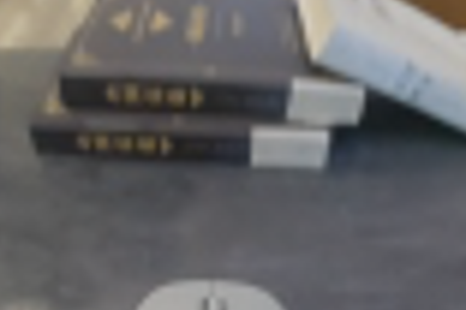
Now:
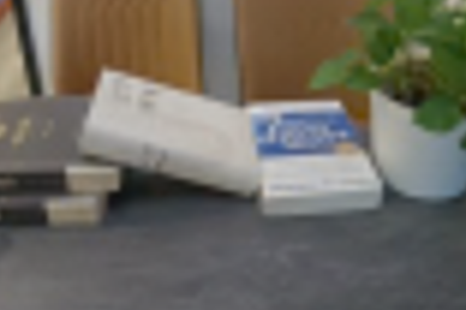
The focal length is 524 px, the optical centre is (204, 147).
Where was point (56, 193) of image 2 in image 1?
[265, 119]
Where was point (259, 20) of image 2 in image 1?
out of view
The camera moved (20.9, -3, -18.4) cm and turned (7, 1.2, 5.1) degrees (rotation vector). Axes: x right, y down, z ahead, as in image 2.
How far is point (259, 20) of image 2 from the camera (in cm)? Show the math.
Same point in image 1: out of view, so can't triangulate
Depth by eye ≈ 115.9 cm
